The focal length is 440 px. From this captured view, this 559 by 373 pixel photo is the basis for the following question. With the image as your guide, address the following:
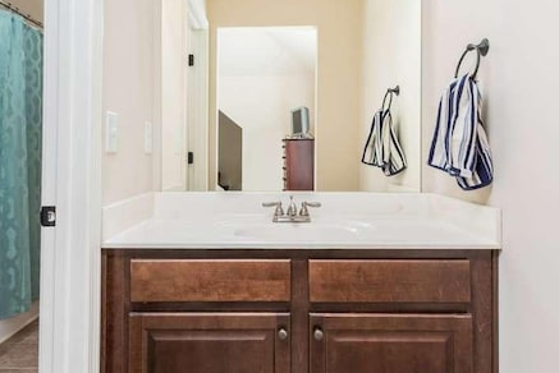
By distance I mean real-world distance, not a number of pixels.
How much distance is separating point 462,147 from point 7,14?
7.63ft

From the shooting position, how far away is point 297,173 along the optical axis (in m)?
1.93

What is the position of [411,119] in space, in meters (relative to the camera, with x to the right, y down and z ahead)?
(0.56, -0.29, 1.88)

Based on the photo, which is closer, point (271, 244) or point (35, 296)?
point (271, 244)

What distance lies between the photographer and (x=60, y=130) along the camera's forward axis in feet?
3.77

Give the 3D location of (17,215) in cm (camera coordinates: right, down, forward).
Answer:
(-144, 15, 235)

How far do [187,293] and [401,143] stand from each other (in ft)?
3.64

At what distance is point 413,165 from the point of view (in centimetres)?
189

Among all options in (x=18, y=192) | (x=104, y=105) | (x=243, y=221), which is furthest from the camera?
(x=18, y=192)

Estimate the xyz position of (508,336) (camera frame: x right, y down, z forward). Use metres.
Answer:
(0.64, 0.42, 1.27)

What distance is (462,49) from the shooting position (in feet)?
5.02

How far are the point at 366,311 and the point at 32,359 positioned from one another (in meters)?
1.86

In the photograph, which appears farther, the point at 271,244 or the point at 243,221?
the point at 243,221

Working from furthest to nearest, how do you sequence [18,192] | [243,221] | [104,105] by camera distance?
[18,192] → [243,221] → [104,105]

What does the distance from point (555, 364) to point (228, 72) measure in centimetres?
153

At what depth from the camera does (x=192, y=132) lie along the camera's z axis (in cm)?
193

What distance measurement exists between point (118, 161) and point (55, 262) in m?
0.37

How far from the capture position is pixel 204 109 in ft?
6.33

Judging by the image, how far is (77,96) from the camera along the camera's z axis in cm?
115

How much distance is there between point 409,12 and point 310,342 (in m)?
1.40

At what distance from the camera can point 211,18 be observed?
188 cm

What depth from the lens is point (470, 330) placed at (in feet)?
4.34

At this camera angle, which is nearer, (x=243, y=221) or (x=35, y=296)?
(x=243, y=221)
